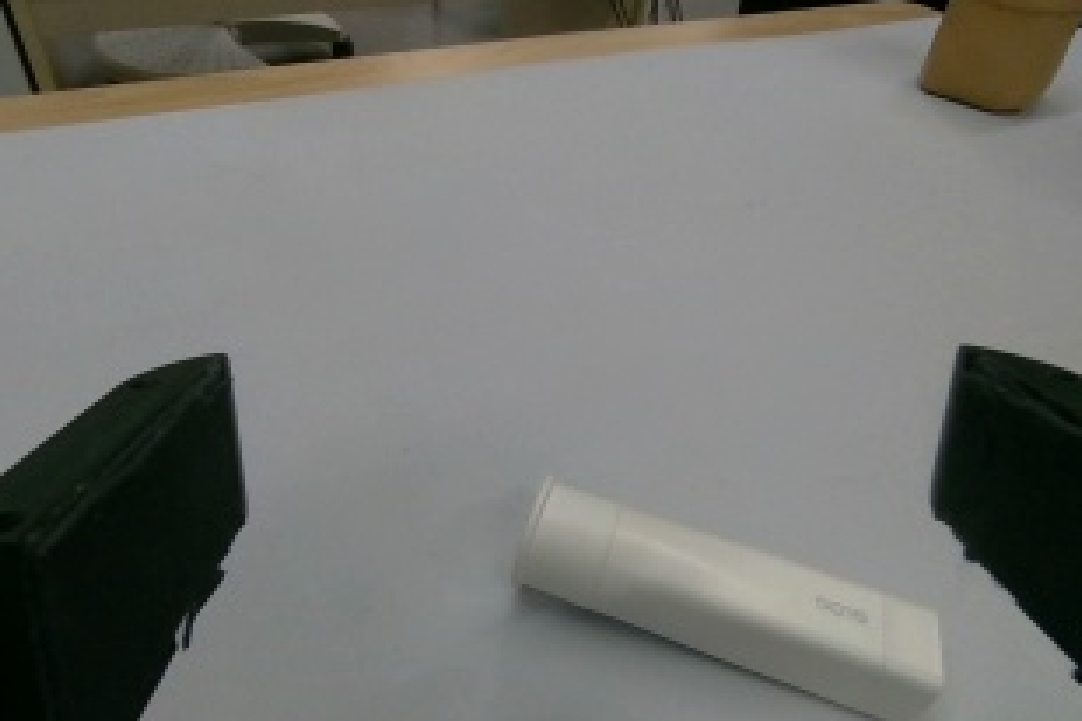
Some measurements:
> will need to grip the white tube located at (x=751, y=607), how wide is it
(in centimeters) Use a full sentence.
Side to side, the width of the white tube located at (x=751, y=607) is about 2.4 cm.
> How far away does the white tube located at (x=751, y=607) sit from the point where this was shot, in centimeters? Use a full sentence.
Measured from the camera, the white tube located at (x=751, y=607) is 16.1 cm away.
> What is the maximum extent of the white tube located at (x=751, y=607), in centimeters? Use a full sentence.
The object referred to as the white tube located at (x=751, y=607) is roughly 8.9 cm long.
